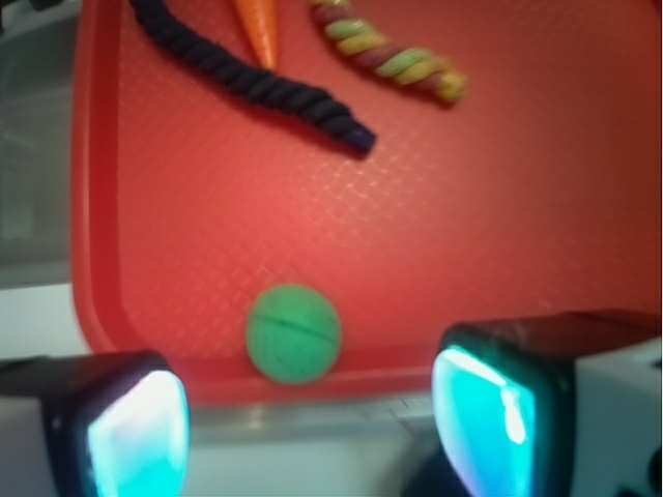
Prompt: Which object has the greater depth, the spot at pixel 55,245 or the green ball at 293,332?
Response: The spot at pixel 55,245 is more distant.

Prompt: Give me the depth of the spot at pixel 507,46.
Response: The depth is 17.8 centimeters.

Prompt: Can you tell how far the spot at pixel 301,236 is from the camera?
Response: About 17.5 centimeters from the camera.

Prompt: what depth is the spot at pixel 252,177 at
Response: It's about 17.8 centimeters away.

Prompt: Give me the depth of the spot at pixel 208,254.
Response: It's 17.7 centimeters away.

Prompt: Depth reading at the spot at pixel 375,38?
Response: 17.0 centimeters.

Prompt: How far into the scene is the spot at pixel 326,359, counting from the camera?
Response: It's 14.8 centimeters away.

